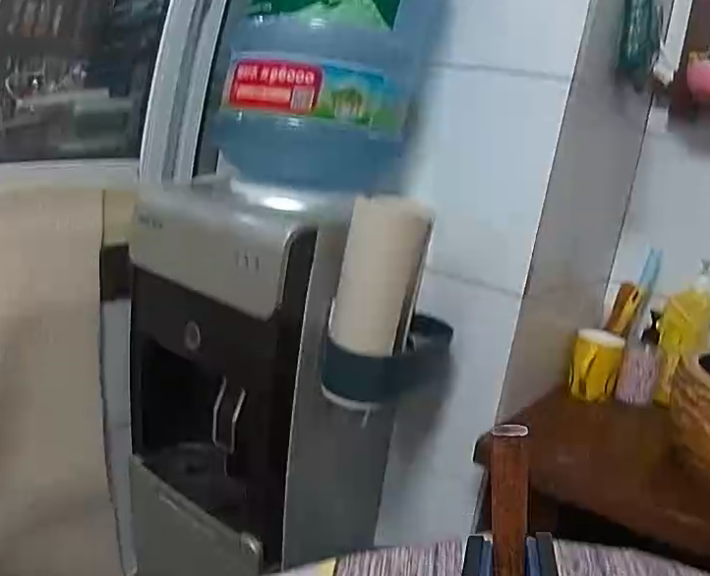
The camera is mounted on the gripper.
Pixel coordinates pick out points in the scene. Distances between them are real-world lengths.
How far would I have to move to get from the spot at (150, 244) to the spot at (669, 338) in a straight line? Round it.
81 centimeters
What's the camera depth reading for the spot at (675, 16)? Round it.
92 centimeters
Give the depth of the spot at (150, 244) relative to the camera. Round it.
77 centimeters
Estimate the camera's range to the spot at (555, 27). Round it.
71 centimeters
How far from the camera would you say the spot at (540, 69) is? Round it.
72 centimeters
